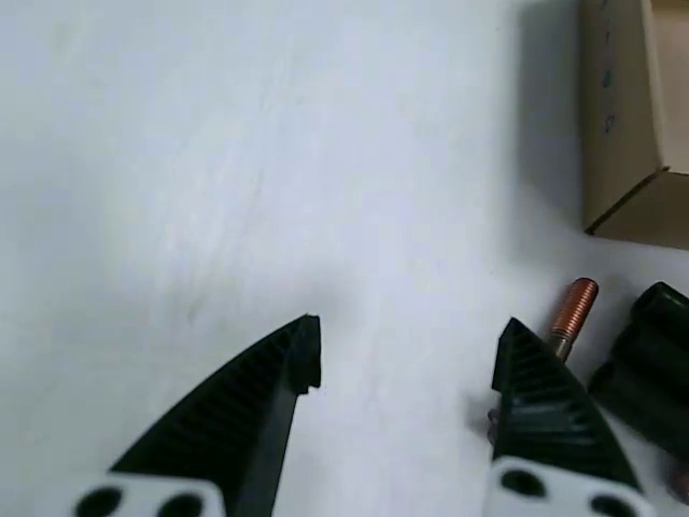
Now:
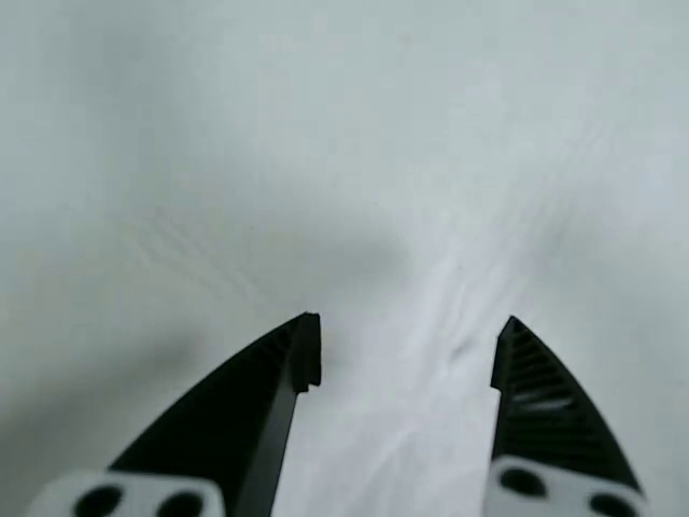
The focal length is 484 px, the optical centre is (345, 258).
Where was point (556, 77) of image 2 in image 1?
[229, 68]
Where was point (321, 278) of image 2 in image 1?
[62, 292]
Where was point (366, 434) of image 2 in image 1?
[131, 402]
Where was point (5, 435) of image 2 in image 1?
out of view
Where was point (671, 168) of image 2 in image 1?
[339, 105]
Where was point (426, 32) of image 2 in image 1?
[112, 70]
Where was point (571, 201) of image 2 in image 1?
[264, 158]
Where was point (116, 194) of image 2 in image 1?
out of view
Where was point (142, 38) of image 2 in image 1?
out of view
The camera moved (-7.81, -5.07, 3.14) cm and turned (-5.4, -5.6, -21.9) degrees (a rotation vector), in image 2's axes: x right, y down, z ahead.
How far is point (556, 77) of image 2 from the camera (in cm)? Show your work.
Match in image 1: (229, 68)
Lens distortion: small
With the camera's turn undone = (229, 68) rotated by (5.4, 5.6, 21.9) degrees = (363, -5)
Parallax in x = 363 − 556 = -193 px
Pixels from centre = 363 − 345 = 18 px
Depth = (focal length × move right − pixels from centre × move ahead) ÷ parallax = (484 × (-7.81) − 18 × 3.14) ÷ (-193) = (-3780.04 − 56.52) ÷ (-193) = -3836.56 ÷ (-193) = 19.9 cm
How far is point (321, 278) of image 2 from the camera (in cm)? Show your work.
Match in image 1: (62, 292)
Lens distortion: small
With the camera's turn undone = (62, 292) rotated by (5.4, 5.6, 21.9) degrees = (135, 152)
Parallax in x = 135 − 321 = -186 px
Pixels from centre = 135 − 345 = -210 px
Depth = (focal length × move right − pixels from centre × move ahead) ÷ parallax = (484 × (-7.81) − (-210) × 3.14) ÷ (-186) = (-3780.04 − (-659.4)) ÷ (-186) = -3120.64 ÷ (-186) = 16.8 cm
